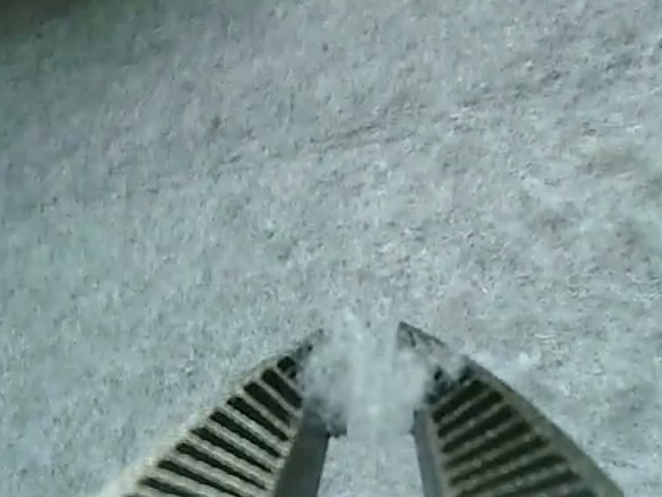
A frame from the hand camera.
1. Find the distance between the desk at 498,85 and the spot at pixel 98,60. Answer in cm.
Roughly 25.9 cm.
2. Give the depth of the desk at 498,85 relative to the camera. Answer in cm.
Roughly 28.0 cm.
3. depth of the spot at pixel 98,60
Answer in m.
Roughly 0.430 m.
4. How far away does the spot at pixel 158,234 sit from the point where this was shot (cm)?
Roughly 36.1 cm.
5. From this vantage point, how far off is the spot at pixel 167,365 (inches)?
Roughly 13.1 in.
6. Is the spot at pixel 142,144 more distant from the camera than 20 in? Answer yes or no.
No.
